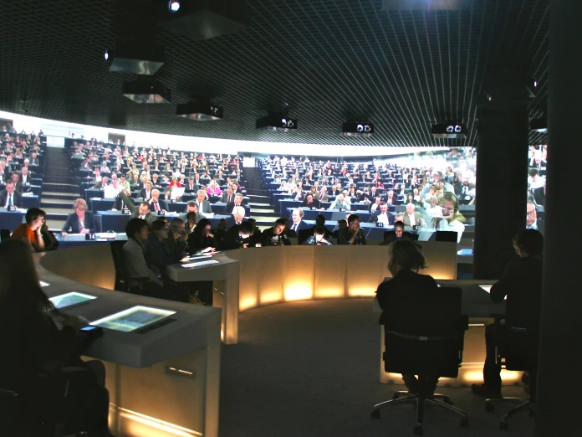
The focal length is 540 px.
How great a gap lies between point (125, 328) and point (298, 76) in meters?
5.63

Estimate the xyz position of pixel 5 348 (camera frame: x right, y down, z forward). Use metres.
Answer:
(-1.27, 0.58, 2.38)

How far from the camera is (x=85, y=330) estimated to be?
8.68 feet

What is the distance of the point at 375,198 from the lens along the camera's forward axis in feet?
50.4

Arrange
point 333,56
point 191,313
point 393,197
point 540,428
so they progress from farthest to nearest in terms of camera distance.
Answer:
point 393,197 > point 333,56 > point 191,313 > point 540,428

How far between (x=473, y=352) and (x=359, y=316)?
118 inches

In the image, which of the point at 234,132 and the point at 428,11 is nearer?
the point at 428,11

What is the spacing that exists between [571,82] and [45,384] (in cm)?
259

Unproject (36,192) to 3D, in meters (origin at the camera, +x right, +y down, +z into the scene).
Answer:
(-5.68, -0.57, 11.95)

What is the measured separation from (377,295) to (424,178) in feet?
39.7

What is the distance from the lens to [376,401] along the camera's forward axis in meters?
4.18

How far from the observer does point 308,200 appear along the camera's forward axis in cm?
1537

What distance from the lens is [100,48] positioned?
255 inches

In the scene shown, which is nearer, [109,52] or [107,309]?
[107,309]

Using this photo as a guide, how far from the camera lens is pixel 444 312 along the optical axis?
344cm

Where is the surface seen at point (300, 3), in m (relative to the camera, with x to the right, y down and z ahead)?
(0.09, -1.98, 4.94)

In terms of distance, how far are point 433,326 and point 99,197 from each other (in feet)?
35.5

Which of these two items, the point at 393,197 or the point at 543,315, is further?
the point at 393,197

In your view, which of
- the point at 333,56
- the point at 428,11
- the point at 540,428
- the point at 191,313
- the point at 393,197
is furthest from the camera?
the point at 393,197

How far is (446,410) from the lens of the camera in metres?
4.00

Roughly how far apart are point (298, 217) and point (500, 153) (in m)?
7.61

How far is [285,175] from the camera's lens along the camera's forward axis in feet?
51.2

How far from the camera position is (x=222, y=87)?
8507mm
